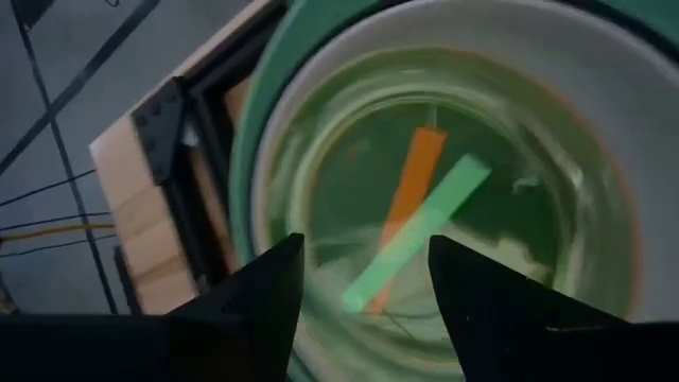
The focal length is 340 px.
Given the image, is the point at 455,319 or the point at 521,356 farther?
the point at 455,319

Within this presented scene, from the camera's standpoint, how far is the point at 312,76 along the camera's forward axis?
16.5 centimetres

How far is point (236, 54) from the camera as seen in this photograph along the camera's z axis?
22.2 centimetres

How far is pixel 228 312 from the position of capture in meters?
0.06

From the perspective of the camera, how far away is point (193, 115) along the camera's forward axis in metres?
0.24

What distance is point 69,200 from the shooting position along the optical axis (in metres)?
2.05

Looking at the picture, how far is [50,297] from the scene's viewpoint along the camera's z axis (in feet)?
7.58

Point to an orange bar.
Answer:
[419,175]

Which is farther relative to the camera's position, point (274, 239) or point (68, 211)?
point (68, 211)

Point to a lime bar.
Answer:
(424, 228)

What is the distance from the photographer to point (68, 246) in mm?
2121

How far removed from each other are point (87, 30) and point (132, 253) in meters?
2.05

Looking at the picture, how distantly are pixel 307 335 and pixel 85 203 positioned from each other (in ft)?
7.58

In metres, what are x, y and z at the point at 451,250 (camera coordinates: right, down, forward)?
(0.030, 0.015, 0.093)

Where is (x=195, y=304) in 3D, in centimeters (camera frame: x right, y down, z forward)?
(-2.7, 2.0, 6.4)

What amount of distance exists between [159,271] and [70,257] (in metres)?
2.40

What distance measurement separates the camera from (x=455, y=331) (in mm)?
89

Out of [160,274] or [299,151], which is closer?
[299,151]

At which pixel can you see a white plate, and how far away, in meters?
(643, 119), 0.113 meters

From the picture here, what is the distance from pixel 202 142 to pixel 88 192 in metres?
2.19
